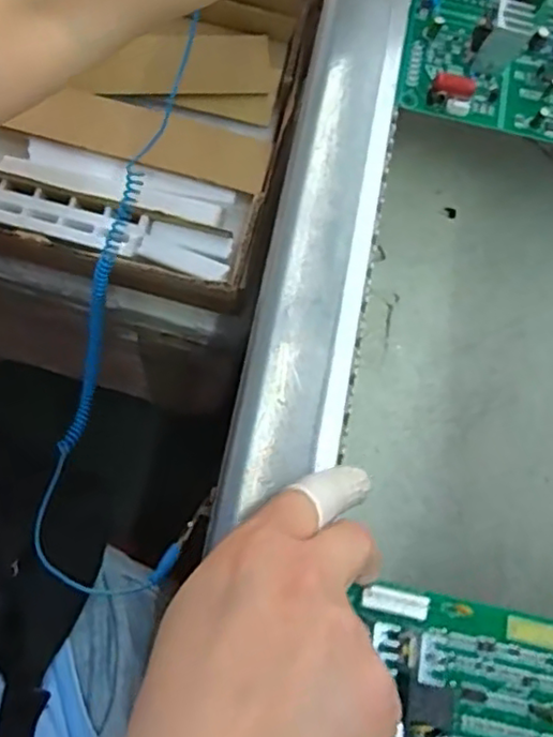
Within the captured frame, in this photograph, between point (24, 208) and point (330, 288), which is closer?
point (330, 288)

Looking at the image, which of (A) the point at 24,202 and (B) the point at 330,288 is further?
(A) the point at 24,202

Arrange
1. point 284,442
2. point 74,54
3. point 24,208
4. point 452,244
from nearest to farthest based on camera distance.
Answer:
1. point 74,54
2. point 284,442
3. point 24,208
4. point 452,244

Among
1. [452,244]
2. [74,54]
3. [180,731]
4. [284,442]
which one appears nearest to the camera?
[180,731]

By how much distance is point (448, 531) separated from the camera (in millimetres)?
419

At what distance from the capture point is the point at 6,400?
1.050m

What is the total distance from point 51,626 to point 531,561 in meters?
0.281

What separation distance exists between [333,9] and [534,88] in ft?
0.420

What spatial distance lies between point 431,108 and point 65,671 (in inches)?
15.36

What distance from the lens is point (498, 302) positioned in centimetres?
46.2

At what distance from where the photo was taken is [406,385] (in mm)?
442

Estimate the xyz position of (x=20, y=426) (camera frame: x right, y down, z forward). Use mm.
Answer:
(-411, 87, 1081)

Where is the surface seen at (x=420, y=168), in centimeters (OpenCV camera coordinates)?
(10.5, -14.7, 47.5)

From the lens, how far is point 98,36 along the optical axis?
0.253 m

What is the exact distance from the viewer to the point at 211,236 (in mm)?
433

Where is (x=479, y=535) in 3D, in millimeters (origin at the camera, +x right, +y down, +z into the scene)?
(118, 93, 421)

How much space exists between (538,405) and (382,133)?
0.209m

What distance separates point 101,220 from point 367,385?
203mm

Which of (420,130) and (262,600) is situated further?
(420,130)

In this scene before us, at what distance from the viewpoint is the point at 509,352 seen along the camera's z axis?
1.495ft

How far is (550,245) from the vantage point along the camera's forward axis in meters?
0.476

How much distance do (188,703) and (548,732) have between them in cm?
17.8

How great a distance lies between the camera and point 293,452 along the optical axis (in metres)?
0.306
